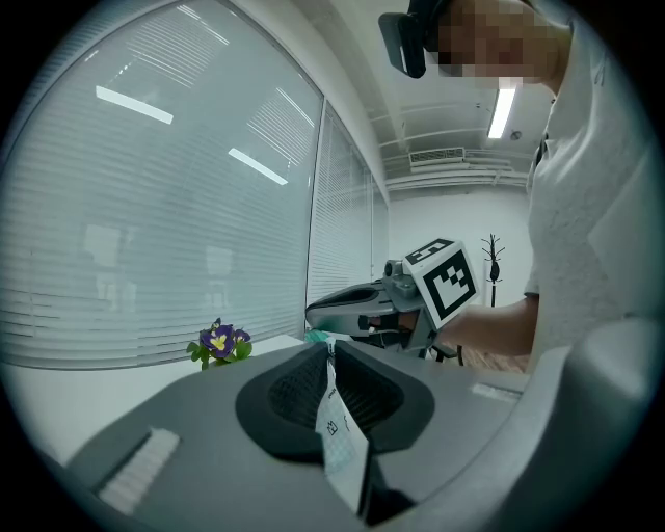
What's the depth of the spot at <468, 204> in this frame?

Around 222.9 cm.

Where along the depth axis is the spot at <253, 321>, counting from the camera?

Around 49.9 cm.

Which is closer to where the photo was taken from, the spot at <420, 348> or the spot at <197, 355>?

The spot at <420, 348>.

